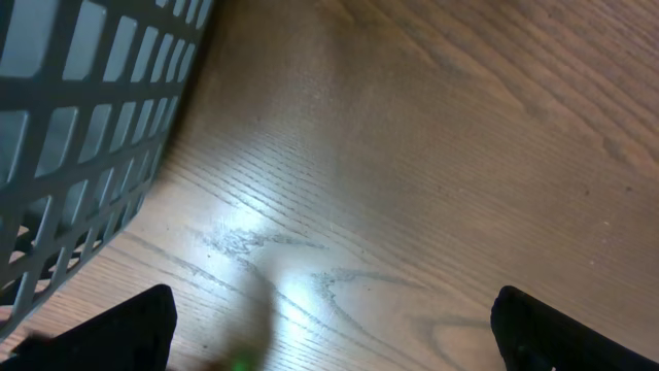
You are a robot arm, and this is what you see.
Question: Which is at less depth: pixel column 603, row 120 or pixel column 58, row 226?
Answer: pixel column 58, row 226

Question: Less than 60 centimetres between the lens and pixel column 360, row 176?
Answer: yes

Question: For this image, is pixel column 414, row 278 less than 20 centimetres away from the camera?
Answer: no

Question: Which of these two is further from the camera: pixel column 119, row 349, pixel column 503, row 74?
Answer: pixel column 503, row 74

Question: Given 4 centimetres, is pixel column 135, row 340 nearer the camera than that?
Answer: no

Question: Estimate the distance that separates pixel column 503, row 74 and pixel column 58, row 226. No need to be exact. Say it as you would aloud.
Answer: thirty-one centimetres

